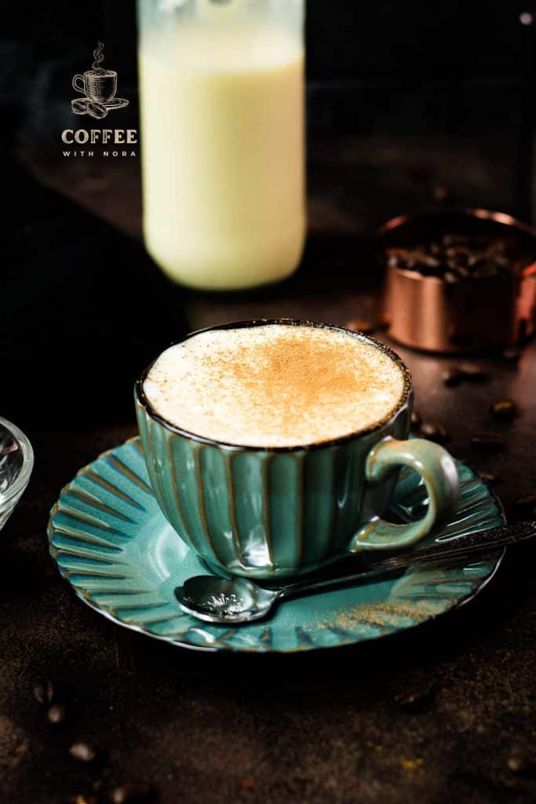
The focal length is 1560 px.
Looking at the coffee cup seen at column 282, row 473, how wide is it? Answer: 0.086 m.
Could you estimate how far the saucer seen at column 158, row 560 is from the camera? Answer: 0.548 m.
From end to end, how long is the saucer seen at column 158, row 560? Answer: 0.148 m.
